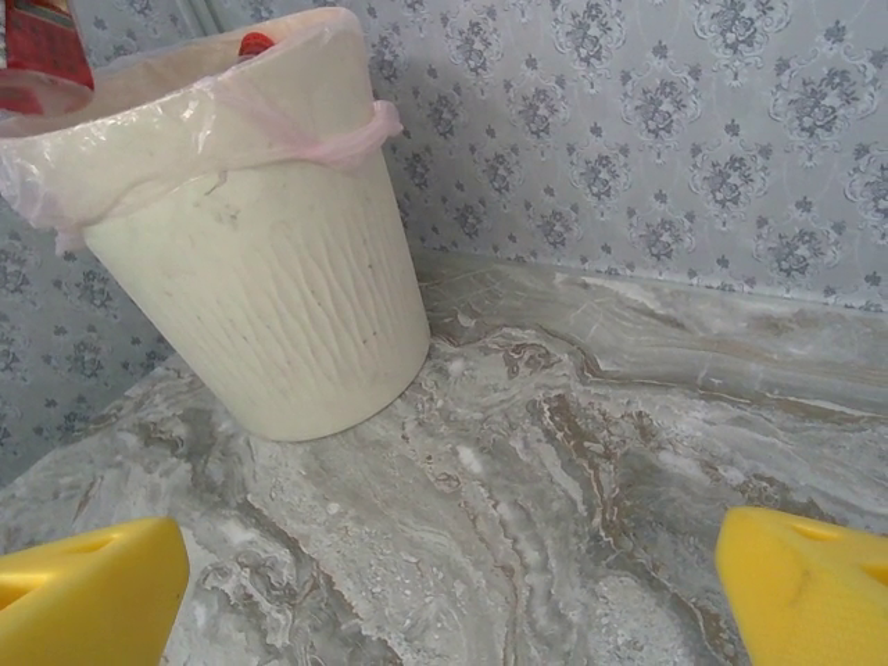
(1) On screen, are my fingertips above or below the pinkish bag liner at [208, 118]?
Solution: below
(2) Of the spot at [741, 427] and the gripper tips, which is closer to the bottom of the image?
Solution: the gripper tips
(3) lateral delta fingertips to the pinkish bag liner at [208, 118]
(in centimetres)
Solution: 13.4 centimetres to the left
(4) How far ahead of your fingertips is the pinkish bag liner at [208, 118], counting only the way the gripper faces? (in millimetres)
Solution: approx. 257 millimetres
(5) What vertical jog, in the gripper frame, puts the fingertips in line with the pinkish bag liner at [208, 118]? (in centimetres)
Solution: 5.2 centimetres up
